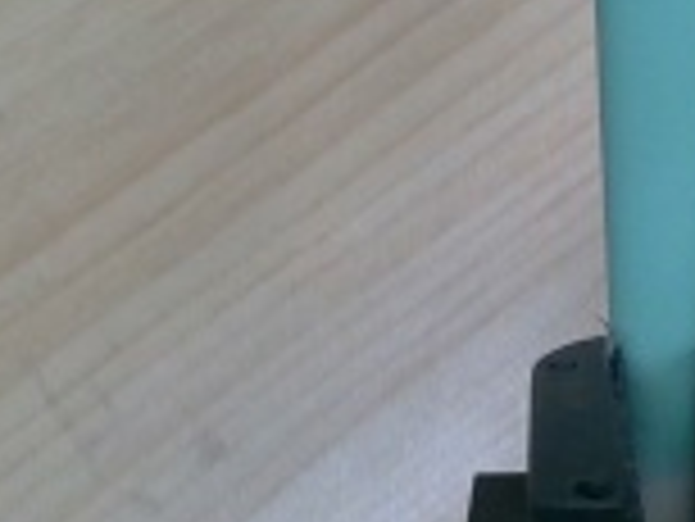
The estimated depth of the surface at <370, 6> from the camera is 234 mm.
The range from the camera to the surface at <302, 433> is 201 mm.
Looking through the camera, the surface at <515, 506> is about 87 mm away.
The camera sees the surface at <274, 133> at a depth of 227 mm.
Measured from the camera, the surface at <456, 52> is 225 mm away.
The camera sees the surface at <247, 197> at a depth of 222 mm.
